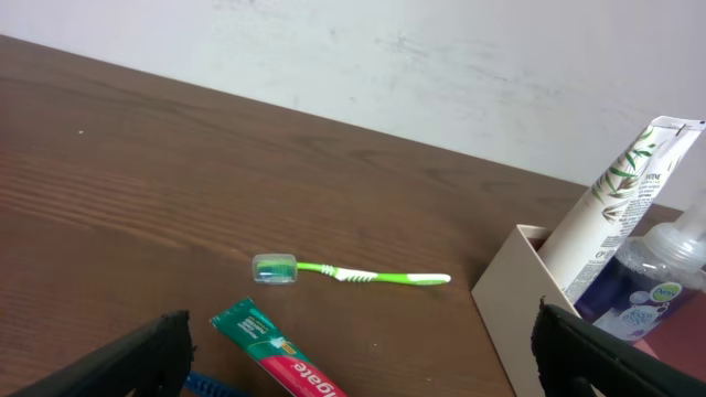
[request] How far does the hand need to go straight ahead to be even with the green toothbrush?
[reply] around 7.1 inches
[request] Which way should the end effector shift to line up with the green toothbrush, left or right?
[reply] left
[request] Could you tell me how far to the left or right the red-green toothpaste tube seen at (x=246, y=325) is from the fingers?
[reply] 3.1 inches to the left
[request] Along the gripper's forward direction, how far do the fingertips have left to the red-green toothpaste tube?
[reply] around 4.7 inches
